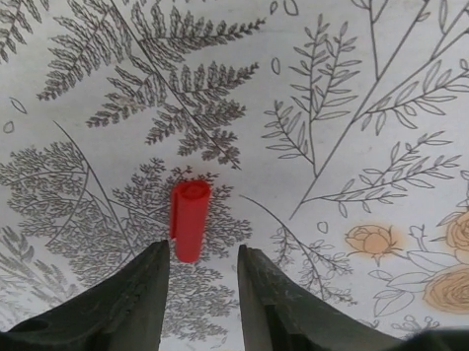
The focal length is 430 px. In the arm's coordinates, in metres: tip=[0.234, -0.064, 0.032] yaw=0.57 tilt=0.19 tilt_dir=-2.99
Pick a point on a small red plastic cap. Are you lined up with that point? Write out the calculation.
Small red plastic cap: pixel (191, 192)
Going straight down, the gripper lands at: (208, 221)
Offset right in the picture: about -0.007 m
Offset up in the picture: about 0.013 m
Picture right, in the arm's axes = (cos(yaw), sin(yaw)) = (cos(0.57), sin(0.57)) = (0.842, 0.540)
Picture up, in the arm's axes = (-sin(yaw), cos(yaw)) = (-0.540, 0.842)
Move = offset right * picture right + offset up * picture up = -0.007 * (0.842, 0.540) + 0.013 * (-0.540, 0.842) = (-0.013, 0.007) m
New position = tip + move = (0.234, -0.064) + (-0.013, 0.007) = (0.221, -0.057) m
Length of the move = sqrt((-0.013)^2 + 0.007^2) = 0.015 m
Lined up (within 0.02 m)? 0.015 < 0.02, so yes
